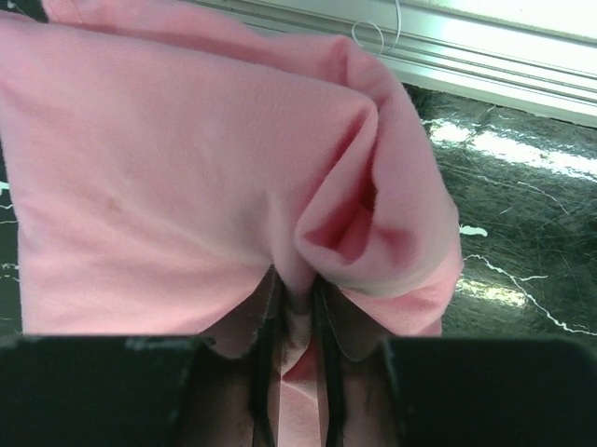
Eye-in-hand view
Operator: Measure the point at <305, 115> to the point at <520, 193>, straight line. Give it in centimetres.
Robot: 8.8 centimetres
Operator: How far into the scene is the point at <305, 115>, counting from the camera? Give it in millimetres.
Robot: 126 millimetres
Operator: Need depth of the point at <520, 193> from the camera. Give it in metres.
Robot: 0.140 metres
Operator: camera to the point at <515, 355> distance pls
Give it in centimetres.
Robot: 3.3 centimetres
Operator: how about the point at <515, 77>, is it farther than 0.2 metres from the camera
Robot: no
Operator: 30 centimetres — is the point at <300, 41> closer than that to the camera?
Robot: yes
